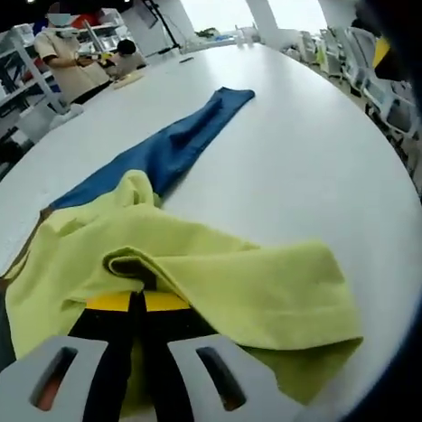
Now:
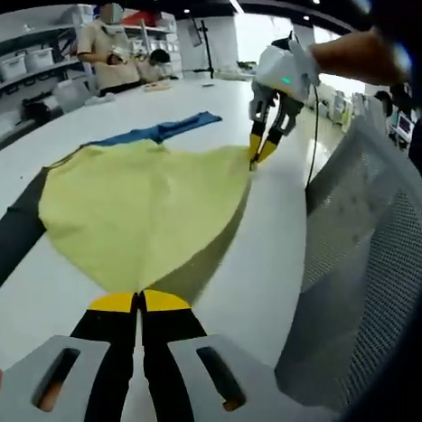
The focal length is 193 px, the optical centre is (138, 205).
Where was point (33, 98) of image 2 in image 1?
[1, 138]
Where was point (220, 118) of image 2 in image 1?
[253, 92]
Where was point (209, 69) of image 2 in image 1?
[174, 45]
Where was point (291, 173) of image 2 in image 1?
out of view
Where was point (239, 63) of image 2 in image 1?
[198, 34]
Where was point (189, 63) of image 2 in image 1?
[150, 47]
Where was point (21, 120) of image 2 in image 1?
out of view
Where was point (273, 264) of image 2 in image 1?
out of view
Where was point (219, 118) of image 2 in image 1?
[252, 93]
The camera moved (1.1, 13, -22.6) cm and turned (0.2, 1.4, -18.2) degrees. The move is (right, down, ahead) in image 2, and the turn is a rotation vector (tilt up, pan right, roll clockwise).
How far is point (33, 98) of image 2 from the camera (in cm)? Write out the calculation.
Same point in image 1: (1, 138)
Lens distortion: too large to triangulate
Depth by eye ≈ 211.8 cm
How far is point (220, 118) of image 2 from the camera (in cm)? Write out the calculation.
Same point in image 1: (253, 92)
Lens distortion: too large to triangulate
Depth by eye ≈ 49.6 cm
